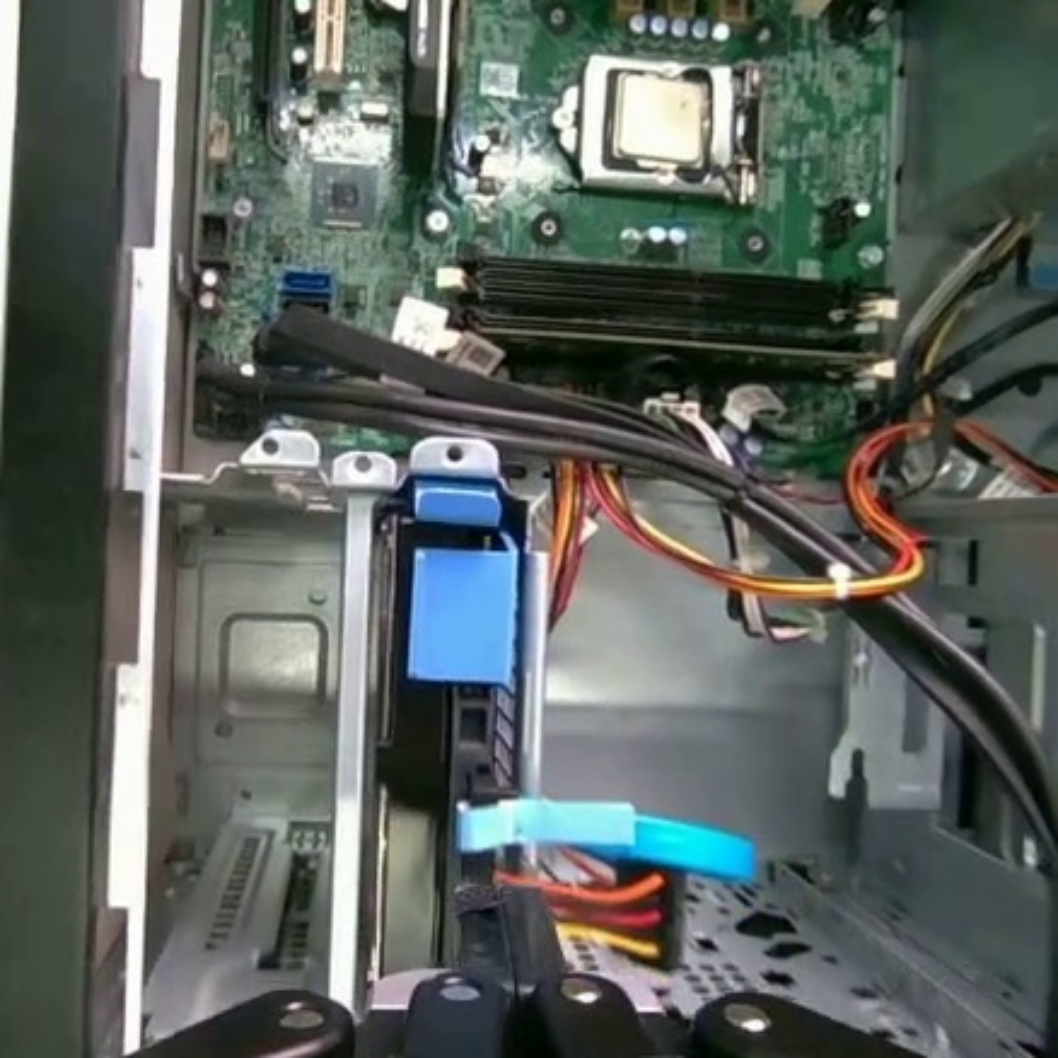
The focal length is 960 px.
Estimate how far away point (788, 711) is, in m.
0.359
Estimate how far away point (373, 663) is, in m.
0.195
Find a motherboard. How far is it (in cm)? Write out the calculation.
Location: (614, 167)
Opposite edges: (203, 184), (889, 198)
Size in pixels = sqrt((889 - 203)^2 + (198 - 184)^2) = 686 px
Physical size ≈ 24.4 cm
Distance = focal length * physical size / size in pixels = 960 * 24.4 / 686 = 34.1 cm
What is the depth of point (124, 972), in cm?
17.7
